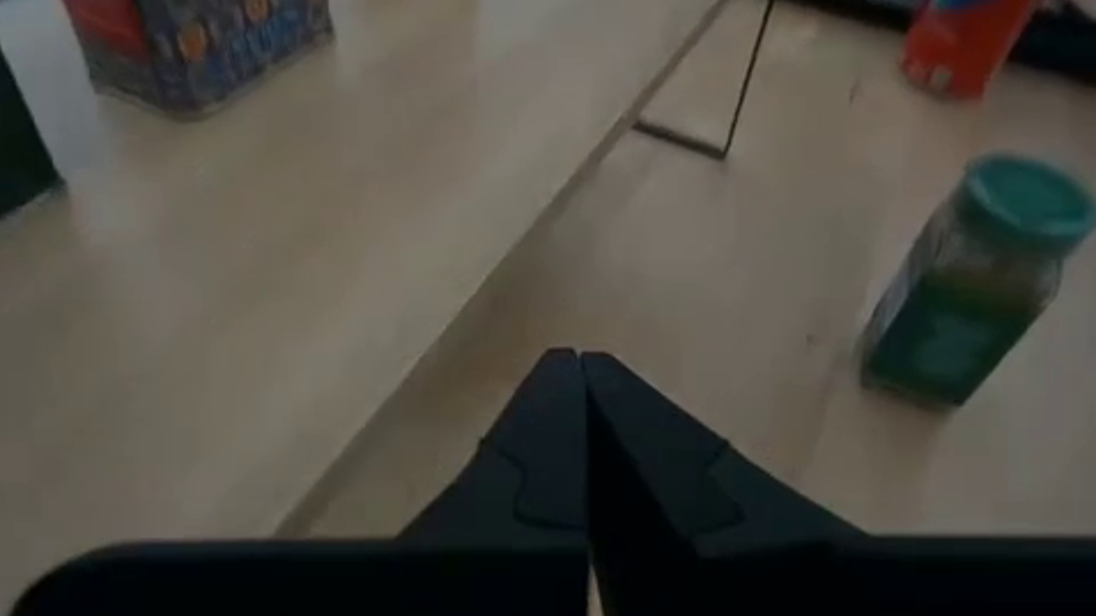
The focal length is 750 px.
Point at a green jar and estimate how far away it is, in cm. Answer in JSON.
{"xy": [975, 288], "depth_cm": 27.1}
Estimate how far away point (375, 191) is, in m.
0.184
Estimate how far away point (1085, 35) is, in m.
0.554
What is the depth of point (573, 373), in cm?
9.7
